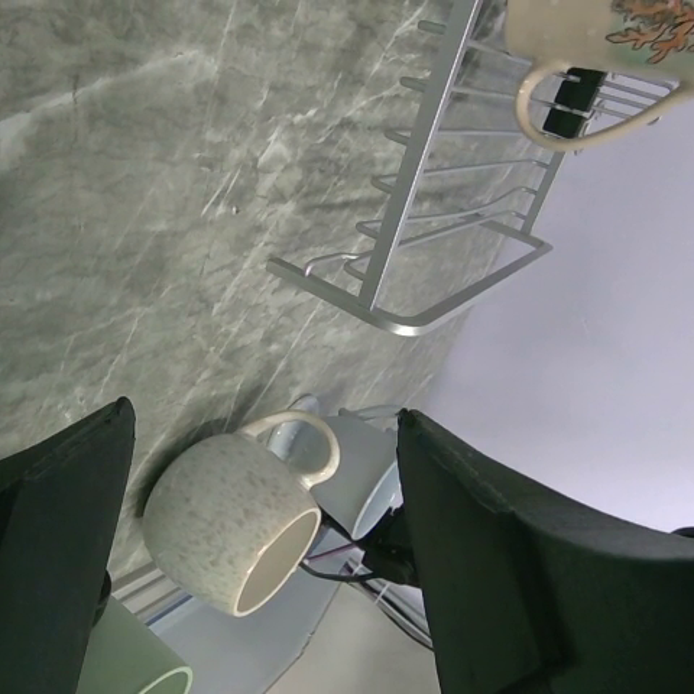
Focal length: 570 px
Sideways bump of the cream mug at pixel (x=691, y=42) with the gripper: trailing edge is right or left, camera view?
left

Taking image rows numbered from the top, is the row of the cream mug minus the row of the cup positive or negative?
negative

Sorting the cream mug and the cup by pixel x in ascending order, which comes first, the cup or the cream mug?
the cup

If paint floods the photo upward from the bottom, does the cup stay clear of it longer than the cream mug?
no

